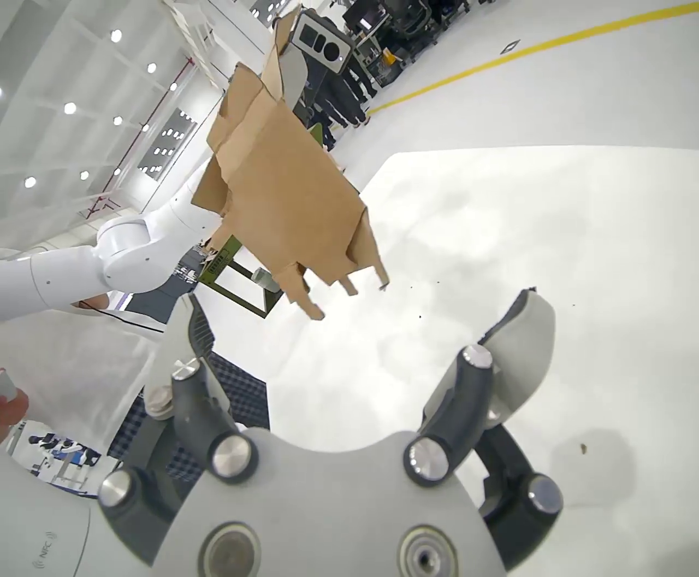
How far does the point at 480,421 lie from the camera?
0.202ft

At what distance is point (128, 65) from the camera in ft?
12.656

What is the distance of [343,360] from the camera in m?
0.401

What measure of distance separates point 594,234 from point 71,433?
956 millimetres

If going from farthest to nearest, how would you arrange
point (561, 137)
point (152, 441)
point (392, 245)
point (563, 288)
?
point (561, 137), point (392, 245), point (563, 288), point (152, 441)

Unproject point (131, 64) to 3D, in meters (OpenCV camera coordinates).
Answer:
(-3.437, -3.472, 3.882)

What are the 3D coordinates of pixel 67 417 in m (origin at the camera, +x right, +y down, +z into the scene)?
(-0.602, 0.309, 0.517)

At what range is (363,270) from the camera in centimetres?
47.9

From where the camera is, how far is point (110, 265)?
0.397 meters

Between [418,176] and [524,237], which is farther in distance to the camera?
[418,176]

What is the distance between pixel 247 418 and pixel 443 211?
0.795 meters

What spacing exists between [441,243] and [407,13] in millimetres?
3341

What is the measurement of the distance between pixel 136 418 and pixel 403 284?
0.690 m

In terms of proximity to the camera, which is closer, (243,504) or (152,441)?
(243,504)

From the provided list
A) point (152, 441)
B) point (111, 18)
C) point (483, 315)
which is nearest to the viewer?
point (152, 441)

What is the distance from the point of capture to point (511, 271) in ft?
0.883

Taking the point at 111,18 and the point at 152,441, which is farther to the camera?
the point at 111,18

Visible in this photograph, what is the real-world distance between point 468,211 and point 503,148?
0.368ft

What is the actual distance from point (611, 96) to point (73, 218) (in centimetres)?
732.7

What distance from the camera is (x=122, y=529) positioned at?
5.0cm

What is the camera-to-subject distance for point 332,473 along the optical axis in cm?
5.4

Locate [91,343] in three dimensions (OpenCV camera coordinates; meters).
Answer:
(-0.601, 0.161, 0.588)

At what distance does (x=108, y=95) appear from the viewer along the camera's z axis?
3.932 metres
